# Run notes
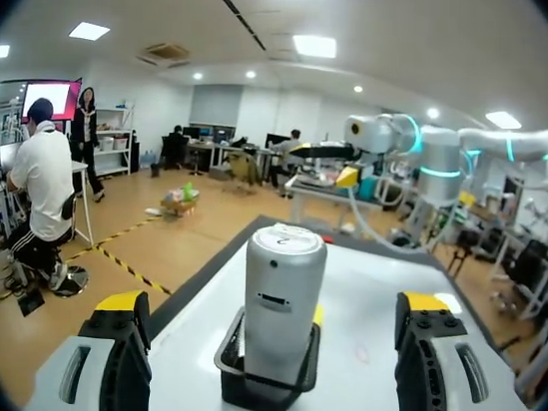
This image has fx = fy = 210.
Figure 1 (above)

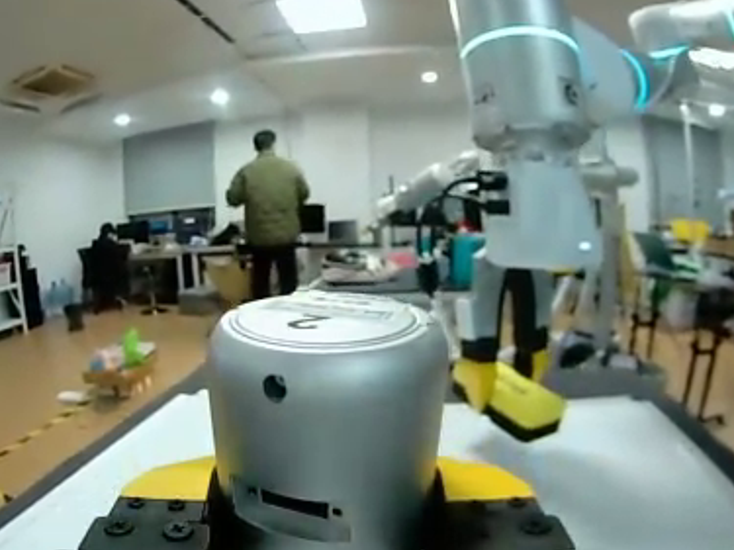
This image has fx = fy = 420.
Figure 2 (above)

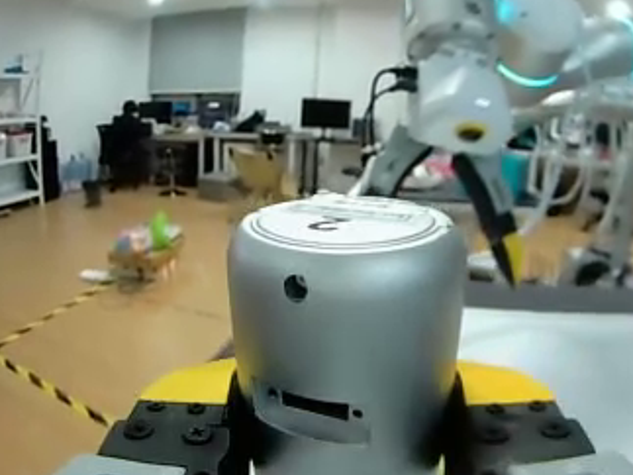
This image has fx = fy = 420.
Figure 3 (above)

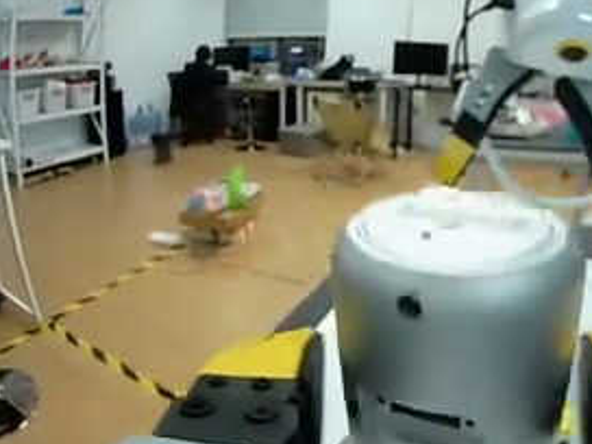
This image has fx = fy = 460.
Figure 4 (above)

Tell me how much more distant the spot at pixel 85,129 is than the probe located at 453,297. 4.57 m
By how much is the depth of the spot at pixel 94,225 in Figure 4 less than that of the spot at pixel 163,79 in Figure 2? 0.58 m
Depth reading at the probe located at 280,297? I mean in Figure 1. 0.11 m
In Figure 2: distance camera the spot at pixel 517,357 0.35 m
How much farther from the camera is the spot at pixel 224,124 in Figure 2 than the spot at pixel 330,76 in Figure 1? 1.66 m
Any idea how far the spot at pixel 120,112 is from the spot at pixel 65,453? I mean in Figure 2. 4.18 m
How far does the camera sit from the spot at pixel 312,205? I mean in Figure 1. 3.73 m
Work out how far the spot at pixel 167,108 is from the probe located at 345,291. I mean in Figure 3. 5.91 m
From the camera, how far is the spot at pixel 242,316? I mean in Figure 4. 1.93 m
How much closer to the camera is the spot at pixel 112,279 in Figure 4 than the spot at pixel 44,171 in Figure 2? 1.68 m
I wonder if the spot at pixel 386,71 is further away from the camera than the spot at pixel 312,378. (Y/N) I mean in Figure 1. Y
